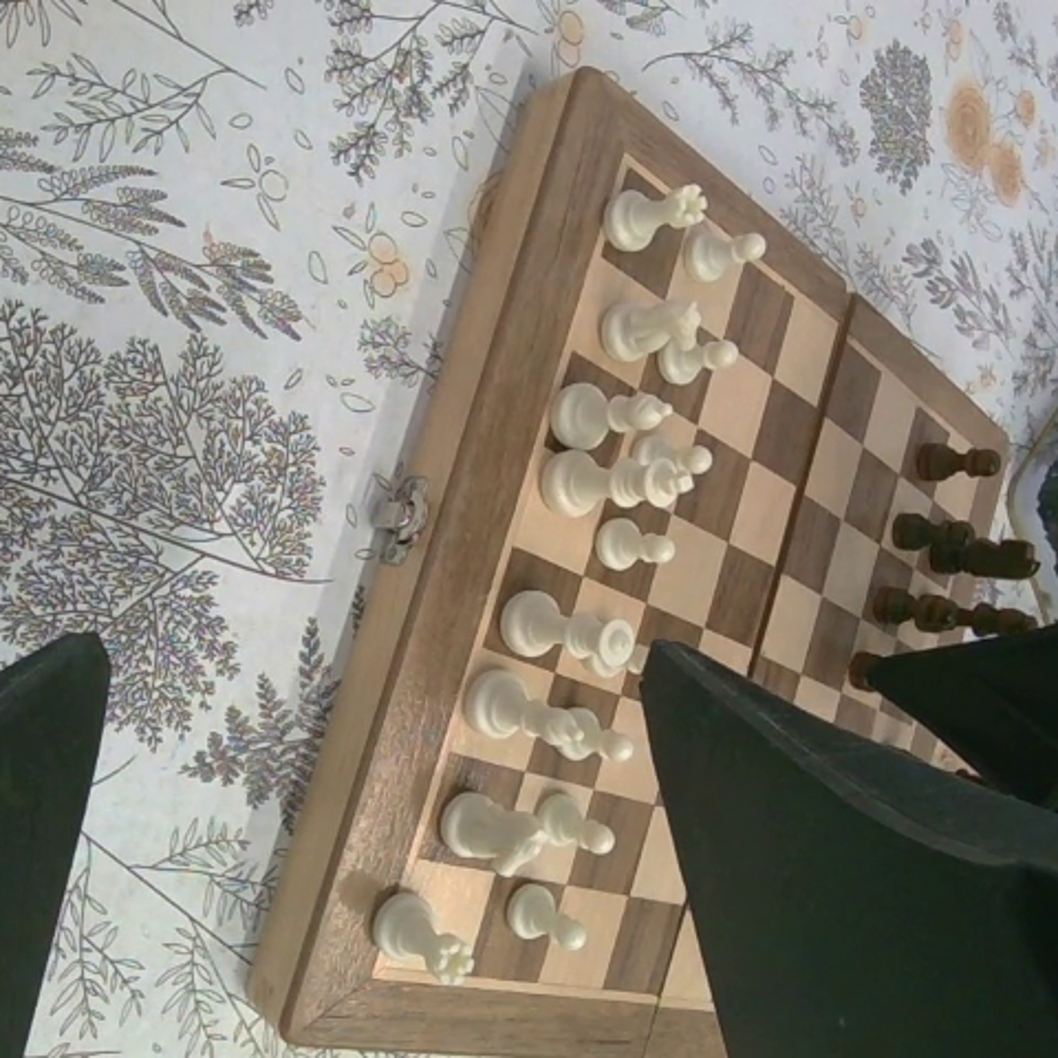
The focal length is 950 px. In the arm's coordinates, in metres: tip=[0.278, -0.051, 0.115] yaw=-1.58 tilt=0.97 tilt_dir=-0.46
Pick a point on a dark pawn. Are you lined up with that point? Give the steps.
Dark pawn: at (935, 461)
Spot straight below the gripper: (150, 599)
Error right in the picture ~ 0.318 m
Error up in the picture ~ 0.044 m
Picture right, in the arm's axes = (cos(yaw), sin(yaw)) = (cos(-1.58), sin(-1.58)) = (-0.009, -1.000)
Picture up, in the arm's axes = (-sin(yaw), cos(yaw)) = (1.000, -0.009)
Move = error right * picture right + error up * picture up = 0.318 * (-0.009, -1.000) + 0.044 * (1.000, -0.009) = (0.041, -0.318) m
New position = tip + move = (0.278, -0.051) + (0.041, -0.318) = (0.319, -0.369) m
Length of the move = sqrt(0.041**2 + (-0.318)**2) = 0.321 m
Lined up (within 0.02 m)? 0.321 >= 0.02, so no
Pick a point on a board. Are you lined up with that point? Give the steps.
Board: at (547, 1001)
Spot straight below the gripper: (150, 599)
Error right in the picture ~ 0.118 m
Error up in the picture ~ -0.130 m
Picture right, in the arm's axes = (cos(yaw), sin(yaw)) = (cos(-1.58), sin(-1.58)) = (-0.009, -1.000)
Picture up, in the arm's axes = (-sin(yaw), cos(yaw)) = (1.000, -0.009)
Move = error right * picture right + error up * picture up = 0.118 * (-0.009, -1.000) + (-0.130) * (1.000, -0.009) = (-0.131, -0.117) m
New position = tip + move = (0.278, -0.051) + (-0.131, -0.117) = (0.147, -0.168) m
Length of the move = sqrt((-0.131)**2 + (-0.117)**2) = 0.176 m
Lined up (within 0.02 m)? 0.176 >= 0.02, so no
